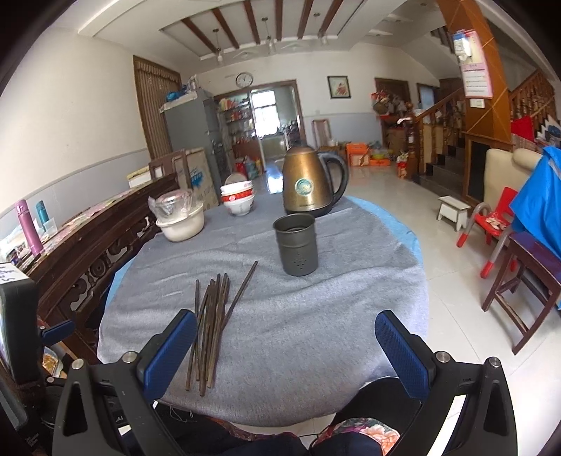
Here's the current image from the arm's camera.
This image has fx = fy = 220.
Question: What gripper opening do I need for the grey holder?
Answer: 7.1 centimeters

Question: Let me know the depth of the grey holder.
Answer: 38.3 centimeters

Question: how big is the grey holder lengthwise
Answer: 12.5 centimeters

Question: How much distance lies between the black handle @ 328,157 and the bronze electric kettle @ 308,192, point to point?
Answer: 12.9 centimeters

